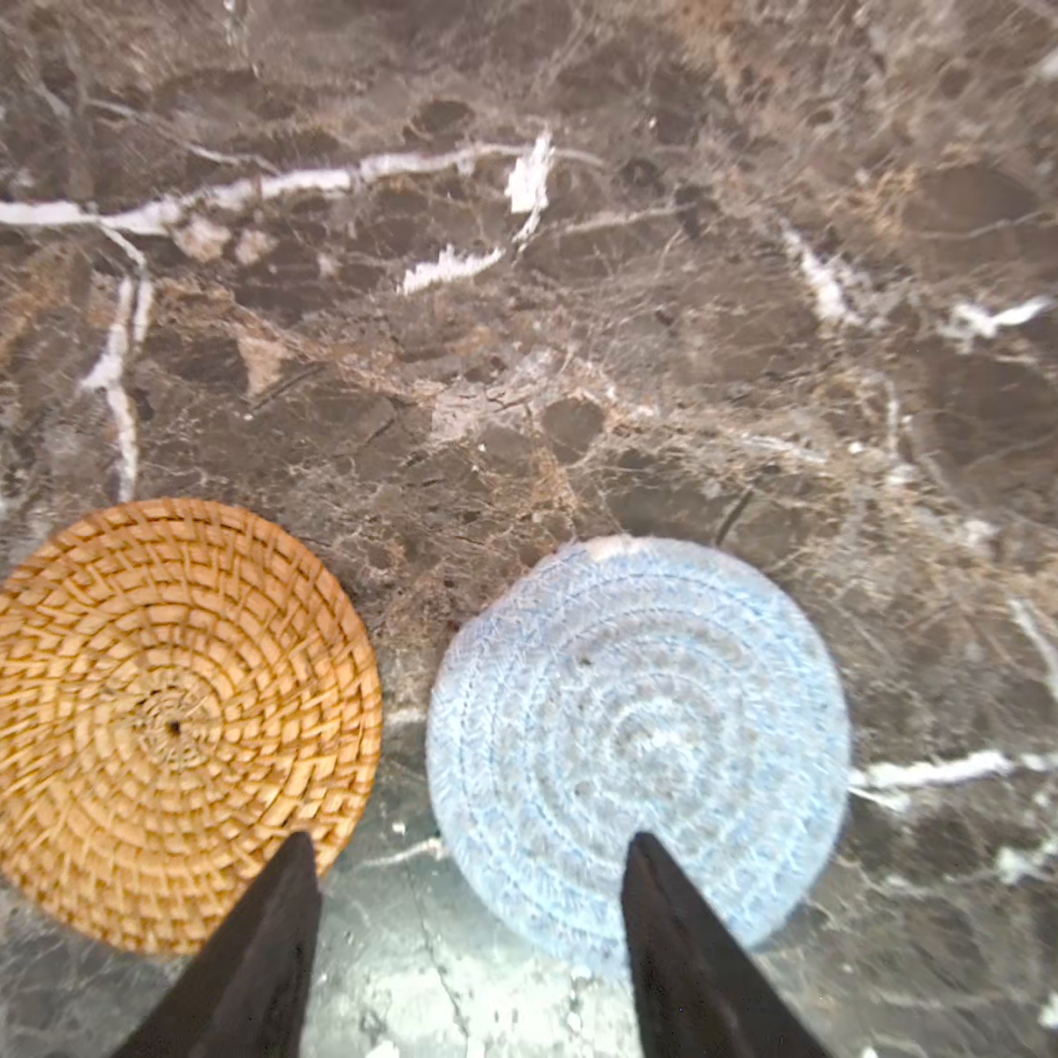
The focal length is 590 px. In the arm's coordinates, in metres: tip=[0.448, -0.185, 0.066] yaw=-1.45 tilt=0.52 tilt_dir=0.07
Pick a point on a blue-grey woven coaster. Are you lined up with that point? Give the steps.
Blue-grey woven coaster: pixel (638, 699)
Spot straight below the gripper: (454, 755)
Offset right in the image ~ 0.047 m
Offset up in the image ~ 0.012 m
Image right, in the arm's axes = (cos(yaw), sin(yaw)) = (cos(-1.45), sin(-1.45)) = (0.121, -0.993)
Image up, in the arm's axes = (-sin(yaw), cos(yaw)) = (0.993, 0.121)
Move = offset right * image right + offset up * image up = 0.047 * (0.121, -0.993) + 0.012 * (0.993, 0.121) = (0.018, -0.045) m
Goal = tip + move = (0.448, -0.185) + (0.018, -0.045) = (0.466, -0.230) m
Length of the move = sqrt(0.018**2 + (-0.045)**2) = 0.048 m
Lined up (within 0.02 m)? 0.048 >= 0.02, so no
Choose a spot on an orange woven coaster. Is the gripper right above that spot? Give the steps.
Orange woven coaster: pixel (167, 707)
Spot straight below the gripper: (454, 755)
Offset right in the image ~ -0.073 m
Offset up in the image ~ 0.012 m
Image right, in the arm's axes = (cos(yaw), sin(yaw)) = (cos(-1.45), sin(-1.45)) = (0.121, -0.993)
Image up, in the arm's axes = (-sin(yaw), cos(yaw)) = (0.993, 0.121)
Move = offset right * image right + offset up * image up = -0.073 * (0.121, -0.993) + 0.012 * (0.993, 0.121) = (0.003, 0.074) m
Goal = tip + move = (0.448, -0.185) + (0.003, 0.074) = (0.451, -0.111) m
Length of the move = sqrt(0.003**2 + 0.074**2) = 0.074 m
Lined up (within 0.02 m)? 0.074 >= 0.02, so no
